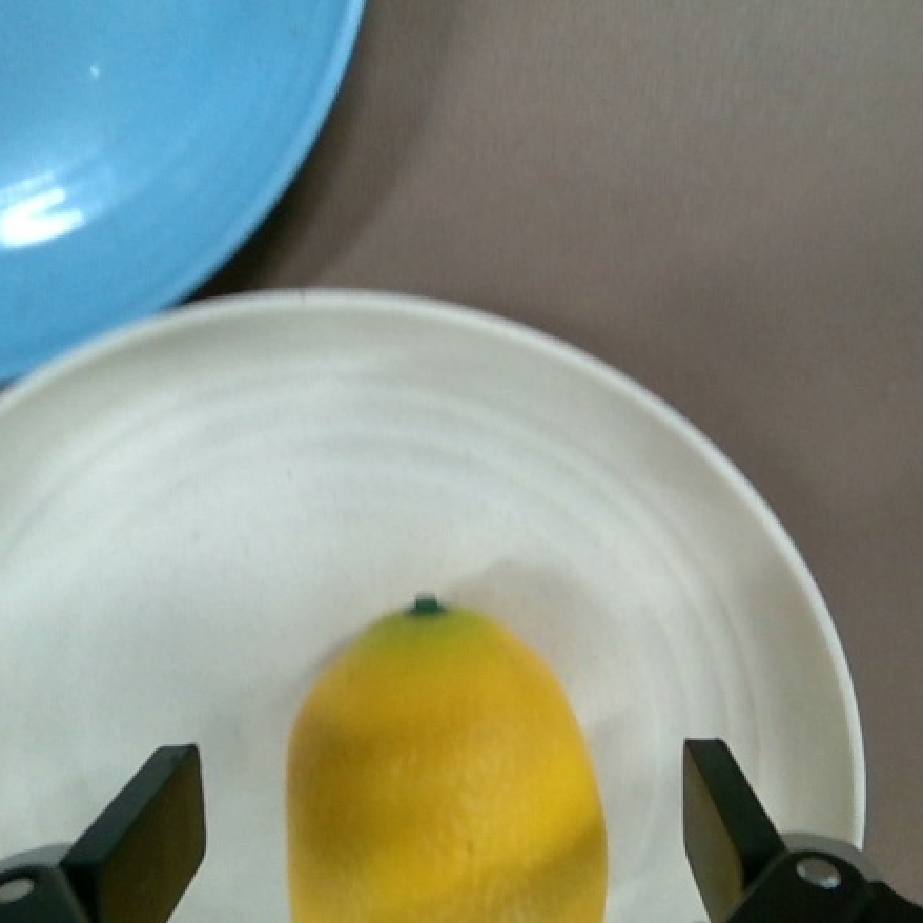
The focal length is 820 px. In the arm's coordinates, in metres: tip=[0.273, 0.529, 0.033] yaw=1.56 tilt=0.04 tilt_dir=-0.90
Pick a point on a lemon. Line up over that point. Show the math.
Lemon: pixel (442, 793)
Going straight down, the gripper lands at: (443, 755)
Gap right in the image ~ 0.001 m
Gap up in the image ~ 0.005 m (measured parallel to the ground, though from here the point appears below the landing spot)
Image right, in the arm's axes = (cos(yaw), sin(yaw)) = (cos(1.56), sin(1.56)) = (0.011, 1.000)
Image up, in the arm's axes = (-sin(yaw), cos(yaw)) = (-1.000, 0.011)
Move = gap right * image right + gap up * image up = 0.001 * (0.011, 1.000) + 0.005 * (-1.000, 0.011) = (-0.005, 0.001) m
Goal = tip + move = (0.273, 0.529) + (-0.005, 0.001) = (0.268, 0.530) m
Length of the move = sqrt((-0.005)**2 + 0.001**2) = 0.005 m
Lined up before moving (within 0.02 m)? 0.005 < 0.02, so yes
